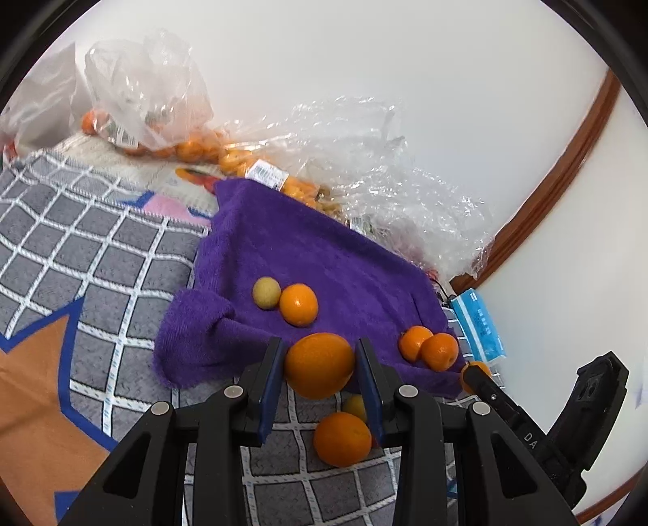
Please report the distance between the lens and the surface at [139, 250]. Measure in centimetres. Somewhere near 16.0 cm.
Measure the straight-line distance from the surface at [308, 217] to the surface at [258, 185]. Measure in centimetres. I get 7.6 cm.
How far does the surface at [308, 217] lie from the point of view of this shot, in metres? That's 0.307 m.
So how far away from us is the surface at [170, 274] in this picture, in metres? Somewhere near 0.161 m.
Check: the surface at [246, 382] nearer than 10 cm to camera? Yes.
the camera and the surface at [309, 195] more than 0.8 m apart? No.
